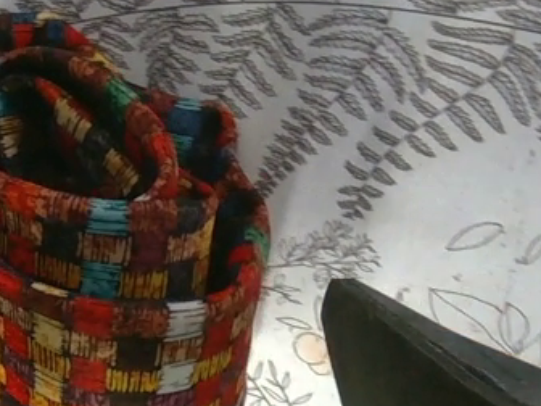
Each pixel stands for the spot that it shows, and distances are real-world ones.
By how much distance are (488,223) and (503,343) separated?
32mm

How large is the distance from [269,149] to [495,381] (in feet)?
0.29

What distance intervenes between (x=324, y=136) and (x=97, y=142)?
5.7 centimetres

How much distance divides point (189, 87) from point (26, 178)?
48mm

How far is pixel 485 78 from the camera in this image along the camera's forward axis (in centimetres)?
16.1

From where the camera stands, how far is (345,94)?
16.5cm

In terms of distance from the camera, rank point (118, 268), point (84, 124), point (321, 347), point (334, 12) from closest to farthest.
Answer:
point (118, 268) → point (84, 124) → point (334, 12) → point (321, 347)

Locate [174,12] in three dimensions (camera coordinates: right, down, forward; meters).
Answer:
(-0.023, -0.045, 0.163)

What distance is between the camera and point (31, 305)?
107 millimetres

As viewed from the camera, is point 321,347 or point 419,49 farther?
point 321,347

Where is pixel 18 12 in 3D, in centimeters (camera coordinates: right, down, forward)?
(-6.3, -4.8, 16.6)

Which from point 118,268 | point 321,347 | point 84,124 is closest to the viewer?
point 118,268

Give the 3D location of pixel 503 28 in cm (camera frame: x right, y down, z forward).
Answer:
(4.7, -3.6, 15.7)

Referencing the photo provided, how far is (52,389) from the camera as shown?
0.11m

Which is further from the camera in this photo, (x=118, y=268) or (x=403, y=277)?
(x=403, y=277)

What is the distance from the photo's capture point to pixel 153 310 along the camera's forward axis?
0.363 feet

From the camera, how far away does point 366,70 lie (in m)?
0.16

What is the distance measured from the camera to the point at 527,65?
159mm

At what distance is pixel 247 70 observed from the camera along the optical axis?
0.543ft

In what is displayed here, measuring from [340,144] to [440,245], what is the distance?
3.4 centimetres

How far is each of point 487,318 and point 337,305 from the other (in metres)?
0.05

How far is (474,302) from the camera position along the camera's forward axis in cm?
17.9

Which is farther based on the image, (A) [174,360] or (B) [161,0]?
(B) [161,0]
